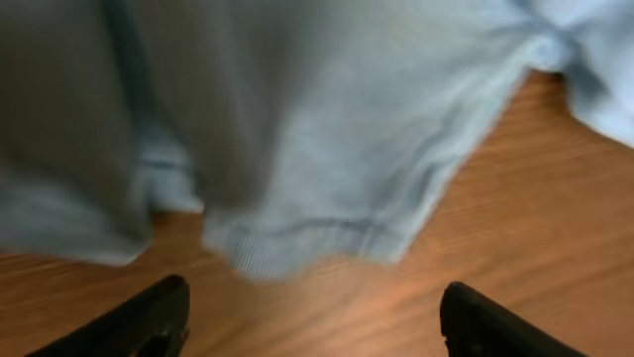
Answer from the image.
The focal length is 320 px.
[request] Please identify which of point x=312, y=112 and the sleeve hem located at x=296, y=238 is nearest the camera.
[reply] point x=312, y=112
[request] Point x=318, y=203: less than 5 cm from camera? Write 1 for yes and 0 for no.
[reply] 0
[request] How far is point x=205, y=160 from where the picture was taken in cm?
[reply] ~10.1 cm
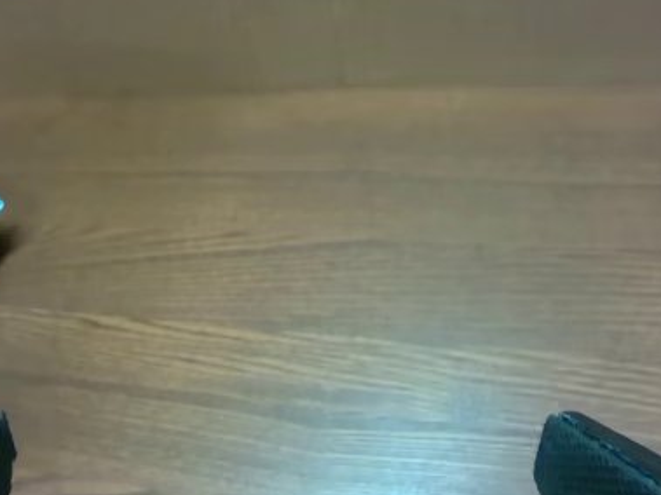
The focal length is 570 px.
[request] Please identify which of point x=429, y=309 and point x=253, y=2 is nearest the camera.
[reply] point x=429, y=309
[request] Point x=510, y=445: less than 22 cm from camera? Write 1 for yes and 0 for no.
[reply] 0
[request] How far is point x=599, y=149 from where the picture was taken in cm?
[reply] ~66.3 cm
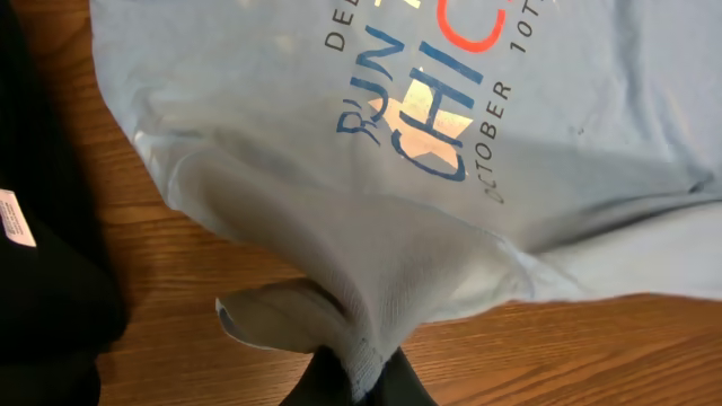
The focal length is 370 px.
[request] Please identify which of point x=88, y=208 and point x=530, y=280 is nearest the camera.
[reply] point x=88, y=208
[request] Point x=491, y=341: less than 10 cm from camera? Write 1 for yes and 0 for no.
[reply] 0
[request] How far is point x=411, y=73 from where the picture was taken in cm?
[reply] ~27.3 cm
